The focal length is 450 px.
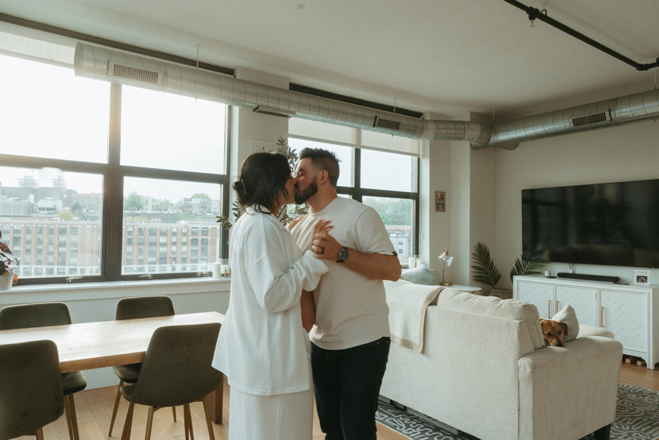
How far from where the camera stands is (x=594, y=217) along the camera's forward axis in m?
5.68

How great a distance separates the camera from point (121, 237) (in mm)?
4441

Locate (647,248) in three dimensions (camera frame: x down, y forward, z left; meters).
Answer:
(0.33, 5.21, -3.72)

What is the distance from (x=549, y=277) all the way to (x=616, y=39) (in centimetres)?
307

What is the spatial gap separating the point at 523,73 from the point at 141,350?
15.6 feet

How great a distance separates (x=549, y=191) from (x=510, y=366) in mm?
4348

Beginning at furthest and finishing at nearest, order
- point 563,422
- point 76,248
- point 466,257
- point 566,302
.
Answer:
point 466,257 > point 566,302 > point 76,248 > point 563,422

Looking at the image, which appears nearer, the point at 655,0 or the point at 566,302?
the point at 655,0

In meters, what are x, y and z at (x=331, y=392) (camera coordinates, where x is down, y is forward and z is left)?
(0.68, 1.77, -0.01)

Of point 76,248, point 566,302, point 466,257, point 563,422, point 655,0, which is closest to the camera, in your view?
point 563,422

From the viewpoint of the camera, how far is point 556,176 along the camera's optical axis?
6.21 meters

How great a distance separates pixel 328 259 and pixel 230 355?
18.3 inches

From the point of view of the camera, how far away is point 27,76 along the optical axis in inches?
159

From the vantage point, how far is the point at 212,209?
4988 mm

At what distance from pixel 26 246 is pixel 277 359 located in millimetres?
3628

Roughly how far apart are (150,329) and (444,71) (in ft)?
13.1

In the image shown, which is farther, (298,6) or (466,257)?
(466,257)

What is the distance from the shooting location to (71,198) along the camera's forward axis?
421 cm

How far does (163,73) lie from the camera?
3.90 meters

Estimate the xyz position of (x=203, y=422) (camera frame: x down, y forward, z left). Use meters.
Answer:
(1.45, 3.18, 0.90)

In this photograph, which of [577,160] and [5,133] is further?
[577,160]

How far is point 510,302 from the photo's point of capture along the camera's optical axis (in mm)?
2676

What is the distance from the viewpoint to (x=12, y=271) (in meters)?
3.69
